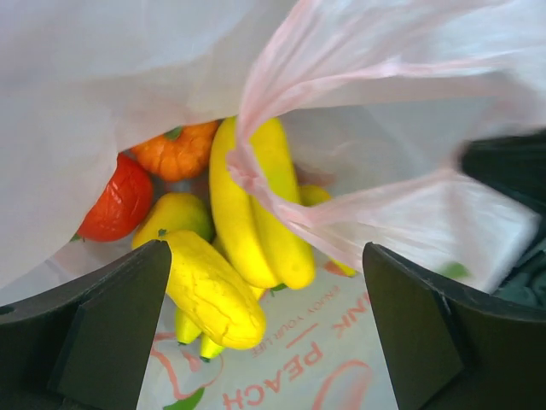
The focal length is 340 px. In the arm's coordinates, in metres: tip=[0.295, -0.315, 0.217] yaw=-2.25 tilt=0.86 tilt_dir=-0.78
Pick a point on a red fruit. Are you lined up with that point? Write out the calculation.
Red fruit: pixel (115, 198)
Spot straight below the gripper: (251, 227)
Gap right in the picture ≈ -0.109 m
Gap up in the picture ≈ 0.022 m
Picture right, in the arm's axes = (cos(yaw), sin(yaw)) = (cos(-2.25), sin(-2.25)) = (-0.628, -0.778)
Picture up, in the arm's axes = (-sin(yaw), cos(yaw)) = (0.778, -0.628)
Move = gap right × picture right + gap up × picture up = -0.109 × (-0.628, -0.778) + 0.022 × (0.778, -0.628) = (0.086, 0.071) m
Target = tip + move = (0.295, -0.315) + (0.086, 0.071) = (0.381, -0.244) m
Length of the move = √(0.086² + 0.071²) = 0.112 m
Lined up (within 0.02 m)? 0.112 ≥ 0.02, so no
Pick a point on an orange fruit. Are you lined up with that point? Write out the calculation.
Orange fruit: pixel (175, 152)
Spot straight below the gripper: (251, 227)
Gap right in the picture ≈ -0.062 m
Gap up in the picture ≈ 0.061 m
Picture right, in the arm's axes = (cos(yaw), sin(yaw)) = (cos(-2.25), sin(-2.25)) = (-0.628, -0.778)
Picture up, in the arm's axes = (-sin(yaw), cos(yaw)) = (0.778, -0.628)
Move = gap right × picture right + gap up × picture up = -0.062 × (-0.628, -0.778) + 0.061 × (0.778, -0.628) = (0.086, 0.010) m
Target = tip + move = (0.295, -0.315) + (0.086, 0.010) = (0.381, -0.305) m
Length of the move = √(0.086² + 0.010²) = 0.087 m
Lined up (within 0.02 m)? 0.087 ≥ 0.02, so no
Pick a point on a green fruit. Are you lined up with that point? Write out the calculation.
Green fruit: pixel (175, 216)
Spot straight below the gripper: (251, 227)
Gap right in the picture ≈ -0.060 m
Gap up in the picture ≈ 0.008 m
Picture right, in the arm's axes = (cos(yaw), sin(yaw)) = (cos(-2.25), sin(-2.25)) = (-0.628, -0.778)
Picture up, in the arm's axes = (-sin(yaw), cos(yaw)) = (0.778, -0.628)
Move = gap right × picture right + gap up × picture up = -0.060 × (-0.628, -0.778) + 0.008 × (0.778, -0.628) = (0.044, 0.042) m
Target = tip + move = (0.295, -0.315) + (0.044, 0.042) = (0.339, -0.273) m
Length of the move = √(0.044² + 0.042²) = 0.061 m
Lined up (within 0.02 m)? 0.061 ≥ 0.02, so no
